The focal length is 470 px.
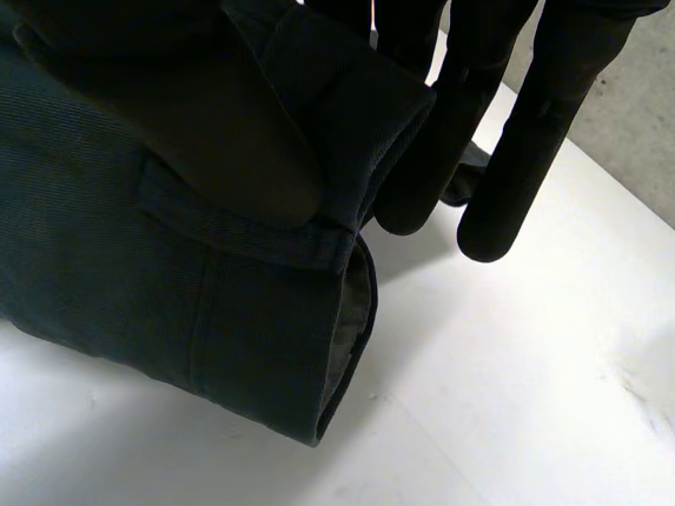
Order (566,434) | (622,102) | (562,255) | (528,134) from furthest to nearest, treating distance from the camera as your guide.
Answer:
(622,102), (562,255), (566,434), (528,134)

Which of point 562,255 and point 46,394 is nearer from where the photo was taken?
point 46,394

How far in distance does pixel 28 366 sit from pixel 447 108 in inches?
6.05

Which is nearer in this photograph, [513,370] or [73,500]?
[73,500]

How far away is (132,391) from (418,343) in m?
0.135

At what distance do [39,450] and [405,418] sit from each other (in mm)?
136

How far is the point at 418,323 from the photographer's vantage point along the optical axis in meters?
0.246

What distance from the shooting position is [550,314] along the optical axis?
0.308 m

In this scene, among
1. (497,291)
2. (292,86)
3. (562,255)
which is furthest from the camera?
(562,255)

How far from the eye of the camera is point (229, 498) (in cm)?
15.3

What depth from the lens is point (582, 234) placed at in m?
0.418

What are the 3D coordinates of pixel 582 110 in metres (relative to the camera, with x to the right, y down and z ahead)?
(0.324, -0.189, 0.601)

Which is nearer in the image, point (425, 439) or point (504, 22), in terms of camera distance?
point (504, 22)

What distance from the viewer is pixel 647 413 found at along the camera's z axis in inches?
11.30

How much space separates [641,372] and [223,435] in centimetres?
29.1

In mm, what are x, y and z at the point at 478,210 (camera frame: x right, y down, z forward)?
(41, -13, 135)

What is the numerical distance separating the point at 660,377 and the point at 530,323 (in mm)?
117

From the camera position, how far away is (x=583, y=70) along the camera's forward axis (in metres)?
0.112

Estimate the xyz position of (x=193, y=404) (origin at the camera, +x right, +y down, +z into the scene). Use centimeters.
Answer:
(-5.1, 5.4, 16.6)

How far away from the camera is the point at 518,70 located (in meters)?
0.632

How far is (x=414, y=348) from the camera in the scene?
232 millimetres

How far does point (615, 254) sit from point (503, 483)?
0.305 m

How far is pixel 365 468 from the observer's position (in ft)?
0.592
